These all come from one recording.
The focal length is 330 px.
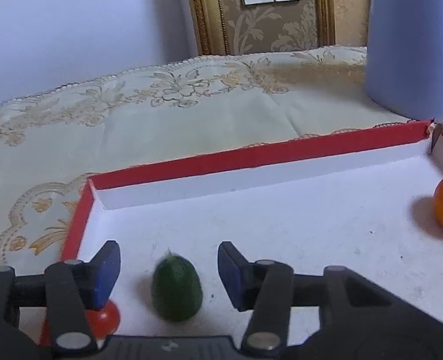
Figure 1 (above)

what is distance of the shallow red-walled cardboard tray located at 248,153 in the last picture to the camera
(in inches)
Roughly 9.7 in.

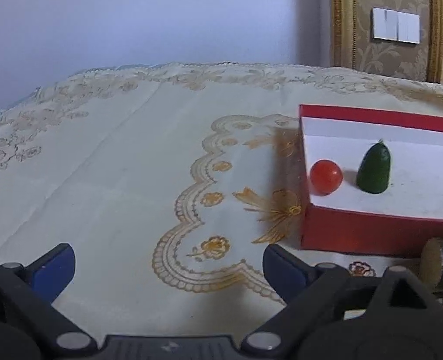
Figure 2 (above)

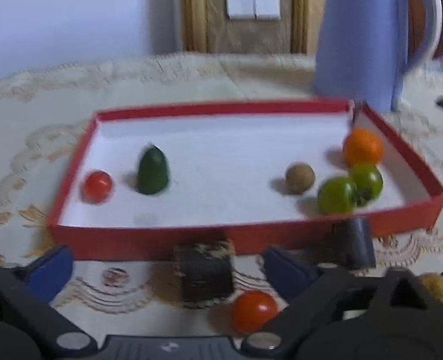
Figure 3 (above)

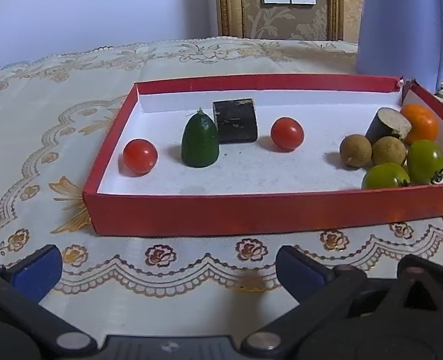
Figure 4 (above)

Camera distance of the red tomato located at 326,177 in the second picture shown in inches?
Roughly 9.6 in.

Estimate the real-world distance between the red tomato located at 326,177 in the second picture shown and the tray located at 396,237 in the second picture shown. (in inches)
Roughly 3.1 in.

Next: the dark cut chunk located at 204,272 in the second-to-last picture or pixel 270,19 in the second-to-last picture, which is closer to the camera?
The dark cut chunk located at 204,272 in the second-to-last picture.

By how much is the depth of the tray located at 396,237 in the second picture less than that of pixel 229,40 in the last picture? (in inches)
17.0 in.

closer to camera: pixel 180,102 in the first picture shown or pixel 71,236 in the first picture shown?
Pixel 71,236 in the first picture shown.

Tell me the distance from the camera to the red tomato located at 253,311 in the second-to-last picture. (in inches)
Roughly 6.6 in.

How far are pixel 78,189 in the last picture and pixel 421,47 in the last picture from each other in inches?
Roughly 17.9 in.

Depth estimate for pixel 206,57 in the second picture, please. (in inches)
Roughly 36.4 in.

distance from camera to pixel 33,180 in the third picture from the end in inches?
Roughly 11.1 in.

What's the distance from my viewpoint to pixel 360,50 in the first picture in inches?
Roughly 20.8 in.

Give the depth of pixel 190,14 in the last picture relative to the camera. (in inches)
Roughly 34.3 in.

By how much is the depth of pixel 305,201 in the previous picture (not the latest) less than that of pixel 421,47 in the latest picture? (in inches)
3.5 in.

